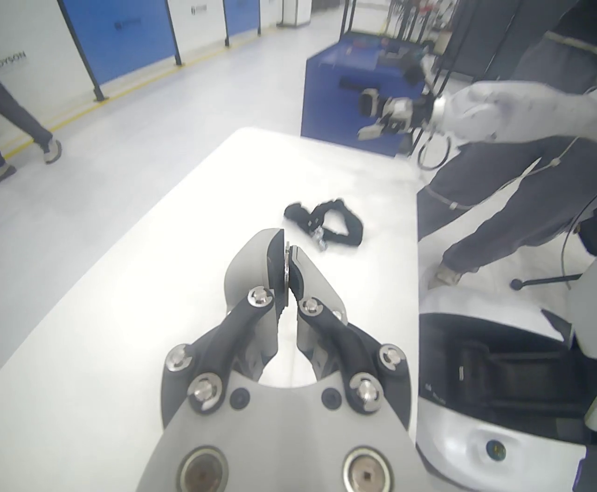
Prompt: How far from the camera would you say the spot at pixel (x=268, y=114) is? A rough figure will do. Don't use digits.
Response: two hundred twenty-eight centimetres

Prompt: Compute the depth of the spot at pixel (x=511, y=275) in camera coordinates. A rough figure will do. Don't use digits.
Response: one hundred twenty-one centimetres

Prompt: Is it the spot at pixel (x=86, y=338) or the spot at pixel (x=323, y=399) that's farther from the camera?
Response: the spot at pixel (x=86, y=338)

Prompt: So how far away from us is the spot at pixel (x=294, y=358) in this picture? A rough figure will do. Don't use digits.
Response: thirty-three centimetres

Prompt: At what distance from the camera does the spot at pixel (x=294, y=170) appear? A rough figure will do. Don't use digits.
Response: sixty-three centimetres

